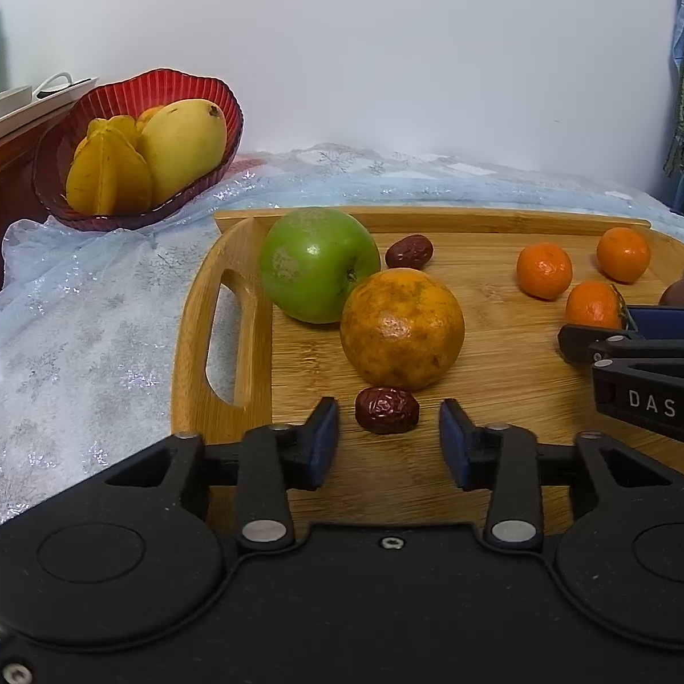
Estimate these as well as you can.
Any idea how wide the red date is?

2.5 centimetres

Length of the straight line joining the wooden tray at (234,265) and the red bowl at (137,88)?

32.9 centimetres

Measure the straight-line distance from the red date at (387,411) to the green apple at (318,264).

7.2 centimetres

